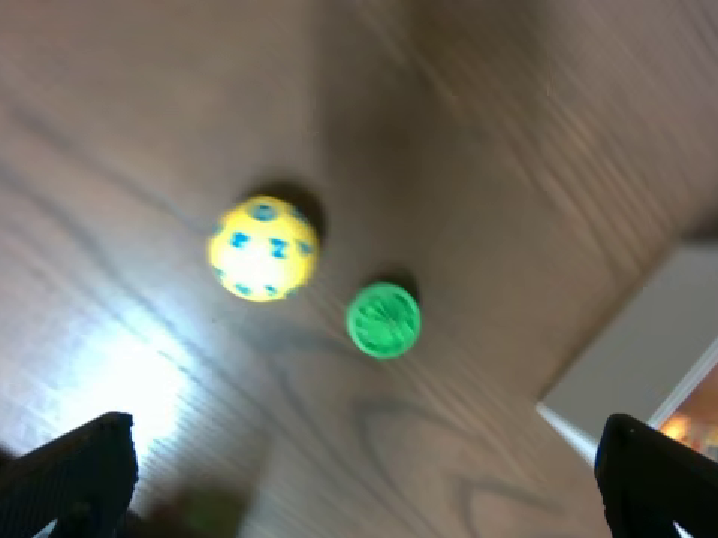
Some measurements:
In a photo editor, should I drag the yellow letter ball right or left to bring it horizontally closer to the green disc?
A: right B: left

A

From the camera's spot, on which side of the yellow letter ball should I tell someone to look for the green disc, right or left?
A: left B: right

B

